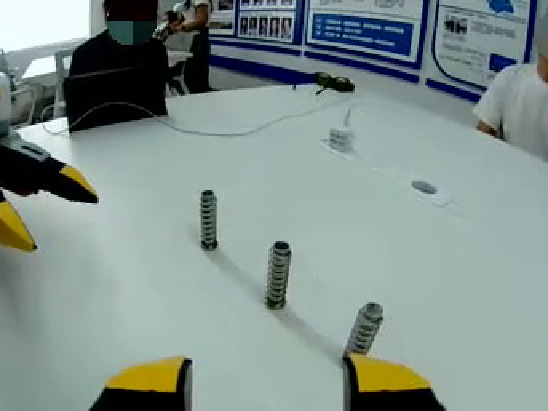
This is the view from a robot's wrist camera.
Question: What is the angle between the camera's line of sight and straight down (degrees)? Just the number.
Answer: 60

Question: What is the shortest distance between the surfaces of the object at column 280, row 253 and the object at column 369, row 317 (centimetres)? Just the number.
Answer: 6

